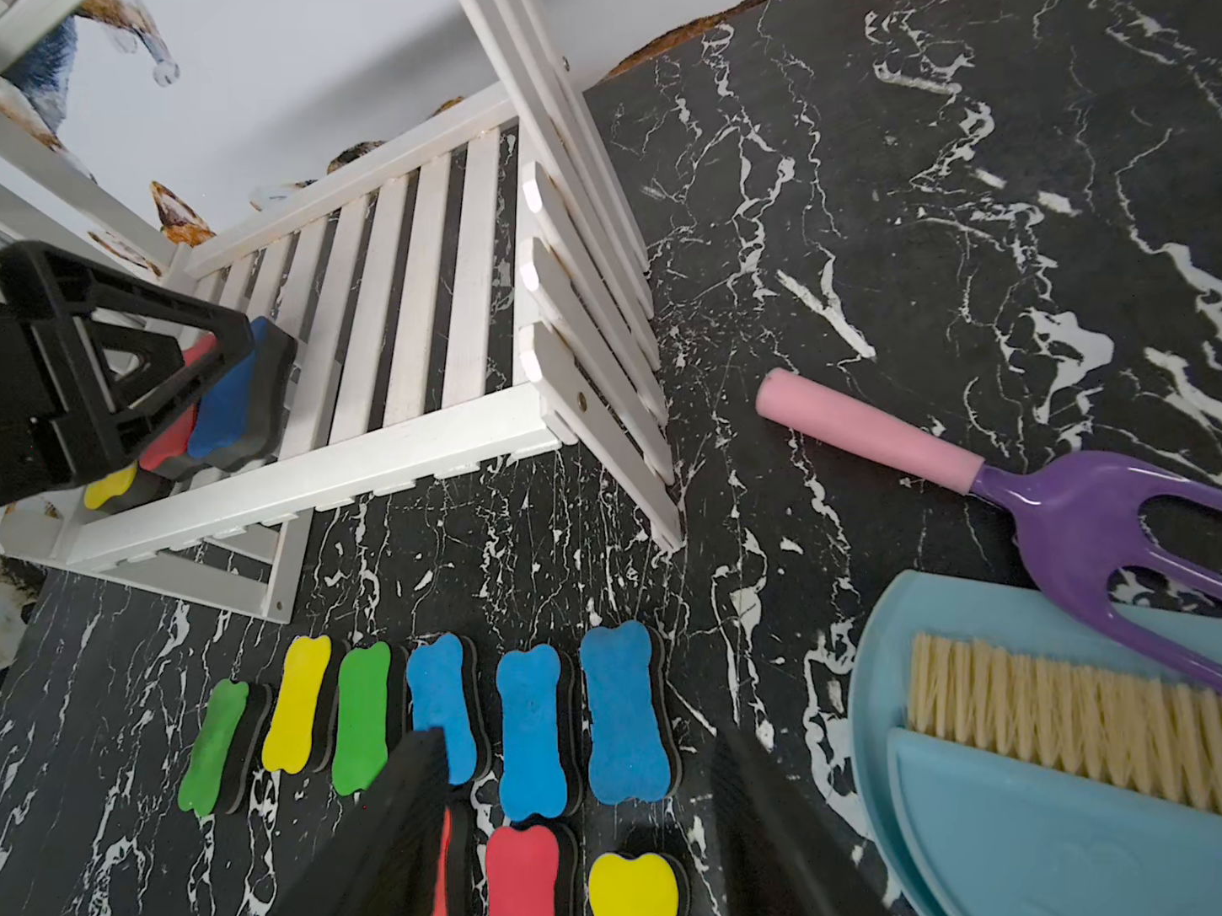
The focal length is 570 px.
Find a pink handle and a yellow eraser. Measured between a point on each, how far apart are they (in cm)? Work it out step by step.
Pink handle: at (799, 404), depth ≈ 28.6 cm
Yellow eraser: at (630, 885), depth ≈ 23.8 cm
Gap in the image plane ≈ 21.1 cm
Depth gap = 28.6 - 23.8 = 4.8 cm
Distance = √(gap in the image plane² + depth gap²) = √(21.1² + 4.8²) = 21.6 cm
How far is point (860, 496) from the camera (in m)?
0.276
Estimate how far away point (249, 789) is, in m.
0.361
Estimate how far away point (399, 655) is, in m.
0.339
